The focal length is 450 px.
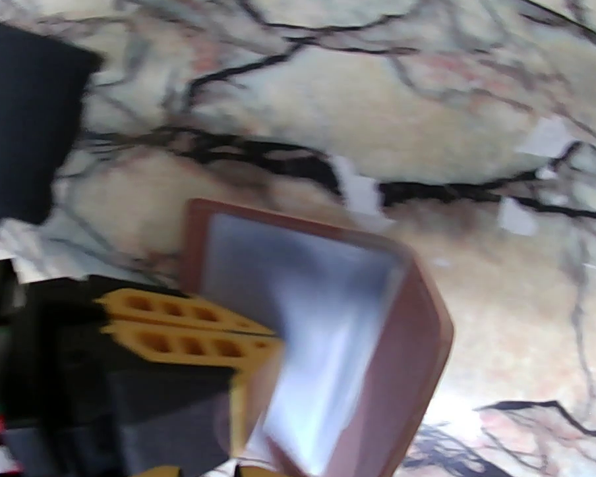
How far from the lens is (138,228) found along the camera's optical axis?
7.02 inches

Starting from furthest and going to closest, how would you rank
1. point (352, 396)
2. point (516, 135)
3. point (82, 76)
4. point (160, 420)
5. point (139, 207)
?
point (139, 207) > point (352, 396) > point (516, 135) > point (160, 420) > point (82, 76)

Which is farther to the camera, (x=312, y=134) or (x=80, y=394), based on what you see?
(x=312, y=134)

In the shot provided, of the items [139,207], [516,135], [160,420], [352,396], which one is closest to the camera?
[160,420]

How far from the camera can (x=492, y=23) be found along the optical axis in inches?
5.07

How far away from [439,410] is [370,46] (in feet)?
0.449

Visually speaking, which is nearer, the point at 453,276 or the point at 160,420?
the point at 160,420

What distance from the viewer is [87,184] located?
182 millimetres

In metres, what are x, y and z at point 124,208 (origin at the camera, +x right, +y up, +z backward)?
(-0.073, 0.013, -0.178)

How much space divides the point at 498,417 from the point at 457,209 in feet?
0.278

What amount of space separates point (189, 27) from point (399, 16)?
0.266ft

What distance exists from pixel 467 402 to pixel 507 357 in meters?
0.024

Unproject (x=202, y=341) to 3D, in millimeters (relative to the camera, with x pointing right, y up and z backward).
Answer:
(-27, -30, -125)

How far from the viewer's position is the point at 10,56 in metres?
0.069

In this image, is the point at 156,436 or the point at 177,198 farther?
the point at 177,198

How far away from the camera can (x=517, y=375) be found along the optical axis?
0.483 feet

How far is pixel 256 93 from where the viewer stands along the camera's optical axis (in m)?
0.156

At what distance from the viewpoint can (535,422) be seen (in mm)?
148

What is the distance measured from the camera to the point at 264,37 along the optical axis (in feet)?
0.494

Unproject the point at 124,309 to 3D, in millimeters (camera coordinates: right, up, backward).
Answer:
(-51, -22, -125)

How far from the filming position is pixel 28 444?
70 mm

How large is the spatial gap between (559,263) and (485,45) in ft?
0.260

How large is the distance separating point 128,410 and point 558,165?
0.155 meters
